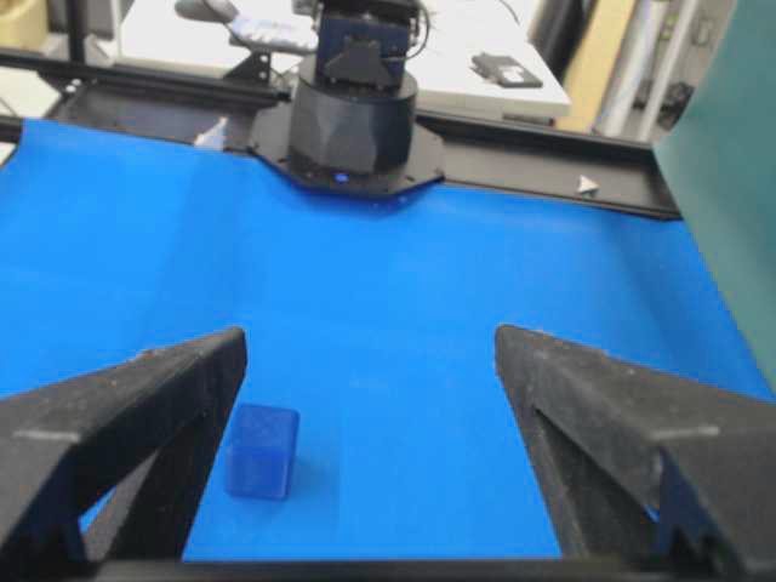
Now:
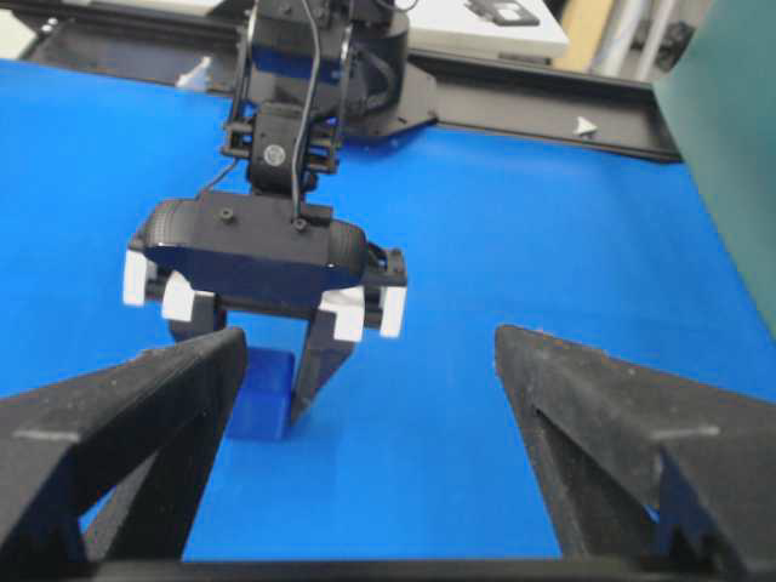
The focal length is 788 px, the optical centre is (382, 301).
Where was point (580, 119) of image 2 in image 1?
[581, 178]
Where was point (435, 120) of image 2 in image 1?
[442, 178]
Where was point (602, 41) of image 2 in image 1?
[604, 101]
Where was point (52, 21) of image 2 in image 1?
[76, 82]
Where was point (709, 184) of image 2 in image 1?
[708, 242]
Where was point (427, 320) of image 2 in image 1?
[433, 372]
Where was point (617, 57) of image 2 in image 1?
[619, 117]
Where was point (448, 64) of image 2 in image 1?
[454, 125]
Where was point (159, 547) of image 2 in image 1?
on the gripper
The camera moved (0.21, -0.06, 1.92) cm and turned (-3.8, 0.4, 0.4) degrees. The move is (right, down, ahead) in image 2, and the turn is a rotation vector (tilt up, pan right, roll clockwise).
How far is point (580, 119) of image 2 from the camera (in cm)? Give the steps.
Same point in image 1: (581, 178)
Lens distortion: small
With the camera's turn undone = (581, 178) rotated by (3.8, -0.4, -0.4) degrees = (577, 123)
Shift in y = 123 - 119 = 4 px, too small to triangulate
Depth ~ 83.9 cm
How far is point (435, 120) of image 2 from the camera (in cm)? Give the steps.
Same point in image 1: (442, 178)
Lens distortion: small
With the camera's turn undone = (442, 178) rotated by (3.8, -0.4, -0.4) degrees = (436, 123)
Shift in y = 123 - 120 = 3 px, too small to triangulate
Depth ~ 76.1 cm
